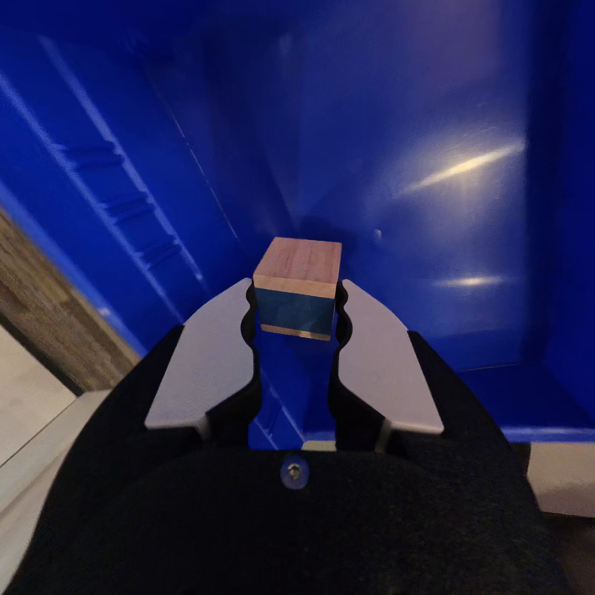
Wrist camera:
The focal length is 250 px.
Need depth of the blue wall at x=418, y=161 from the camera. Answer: 135 millimeters.
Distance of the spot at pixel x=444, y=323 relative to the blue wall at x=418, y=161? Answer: 113 millimeters.
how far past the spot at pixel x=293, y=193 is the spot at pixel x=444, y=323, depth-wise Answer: 25 millimeters.
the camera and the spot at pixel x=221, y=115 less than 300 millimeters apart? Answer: Yes.
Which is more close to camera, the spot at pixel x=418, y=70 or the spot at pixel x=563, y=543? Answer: The spot at pixel x=418, y=70.
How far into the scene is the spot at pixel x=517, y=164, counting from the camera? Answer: 126 millimeters.
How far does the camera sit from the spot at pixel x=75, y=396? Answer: 2007 millimeters.
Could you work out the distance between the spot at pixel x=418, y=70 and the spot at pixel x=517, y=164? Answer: 68 millimeters.
